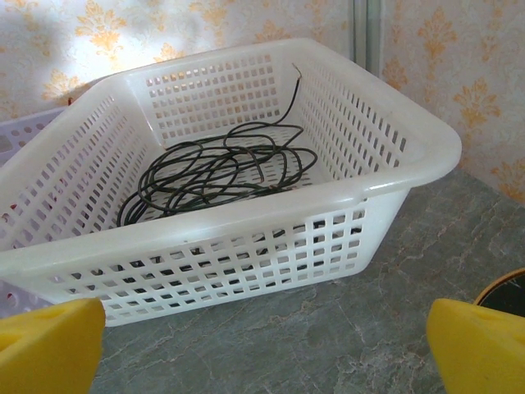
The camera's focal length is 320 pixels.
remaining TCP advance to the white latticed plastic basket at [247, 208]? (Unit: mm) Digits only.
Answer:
49
